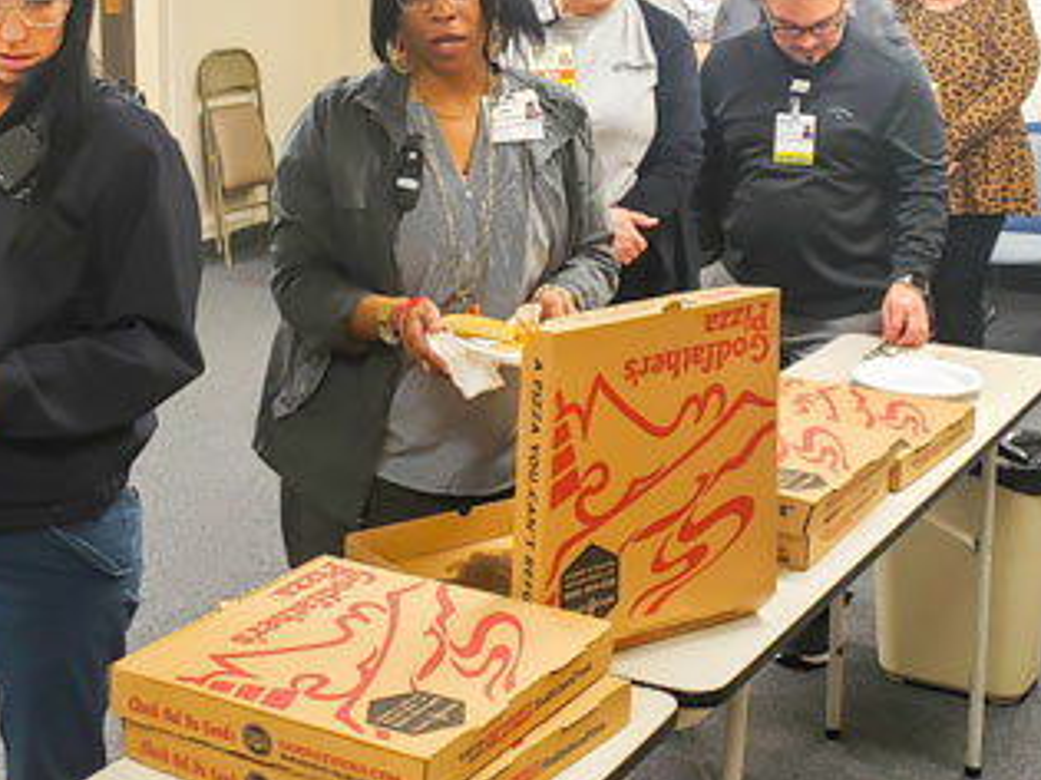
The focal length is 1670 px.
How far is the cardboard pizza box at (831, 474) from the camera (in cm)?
218.6
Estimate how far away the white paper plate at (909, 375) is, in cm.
273.3
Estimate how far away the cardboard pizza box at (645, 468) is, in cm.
168.1
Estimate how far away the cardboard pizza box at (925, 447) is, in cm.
244.1
